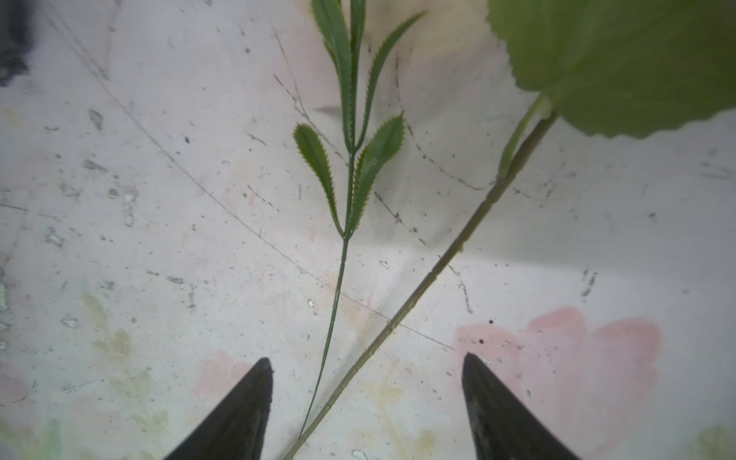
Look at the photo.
1. I need the approach-axis distance from the fingertips to the thin stem near (423, 286). Round it. Tell me briefly.
Close to 2 inches.
2. Verify: TCP axis passes within 1.9 inches of the thin stem near (423, 286). Yes or no?
yes
